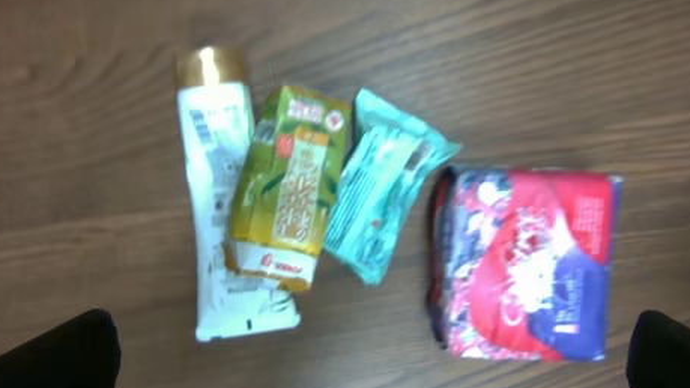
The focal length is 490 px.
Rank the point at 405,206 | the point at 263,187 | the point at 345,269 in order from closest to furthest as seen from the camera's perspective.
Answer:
the point at 263,187, the point at 405,206, the point at 345,269

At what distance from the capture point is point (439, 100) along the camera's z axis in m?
0.380

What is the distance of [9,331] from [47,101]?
177 mm

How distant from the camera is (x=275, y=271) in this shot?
319 millimetres

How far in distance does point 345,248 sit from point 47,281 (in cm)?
22.9

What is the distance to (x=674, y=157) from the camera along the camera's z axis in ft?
1.273

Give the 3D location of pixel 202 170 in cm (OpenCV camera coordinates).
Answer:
(-10.0, -1.7, 35.0)

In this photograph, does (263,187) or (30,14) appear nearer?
(263,187)

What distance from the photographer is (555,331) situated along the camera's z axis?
0.338 meters

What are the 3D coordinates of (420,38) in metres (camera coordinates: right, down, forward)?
(0.060, -0.123, 0.376)

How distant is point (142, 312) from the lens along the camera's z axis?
38.6 cm

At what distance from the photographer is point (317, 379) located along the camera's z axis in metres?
0.393

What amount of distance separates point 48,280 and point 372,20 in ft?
1.043

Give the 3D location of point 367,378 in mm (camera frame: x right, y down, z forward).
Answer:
(18, 145, 394)

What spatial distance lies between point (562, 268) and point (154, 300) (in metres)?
0.302

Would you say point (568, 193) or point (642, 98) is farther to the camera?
point (642, 98)

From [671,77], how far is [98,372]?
44.7 cm

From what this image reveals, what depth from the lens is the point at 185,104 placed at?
335 mm

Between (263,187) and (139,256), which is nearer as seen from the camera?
(263,187)

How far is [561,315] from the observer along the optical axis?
13.22 inches

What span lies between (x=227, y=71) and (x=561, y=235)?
9.99 inches

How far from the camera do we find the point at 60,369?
8.3 centimetres

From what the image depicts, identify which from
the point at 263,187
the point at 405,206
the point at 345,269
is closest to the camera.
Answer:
the point at 263,187
